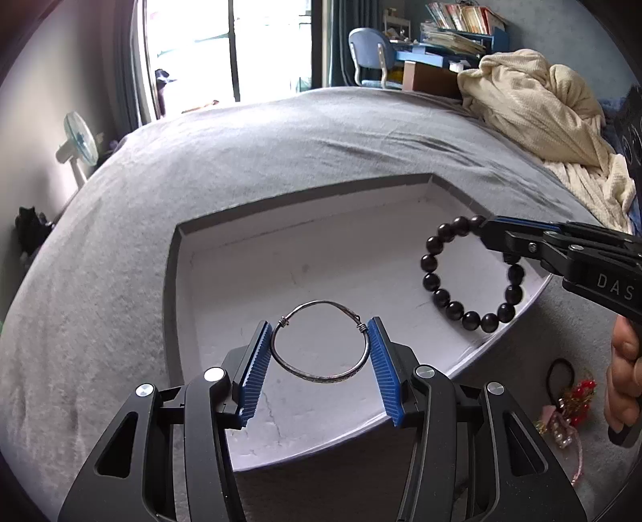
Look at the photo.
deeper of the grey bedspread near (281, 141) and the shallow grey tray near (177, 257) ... the grey bedspread
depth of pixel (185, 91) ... 187.5cm
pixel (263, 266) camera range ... 19.9cm
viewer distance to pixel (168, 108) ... 188.1cm
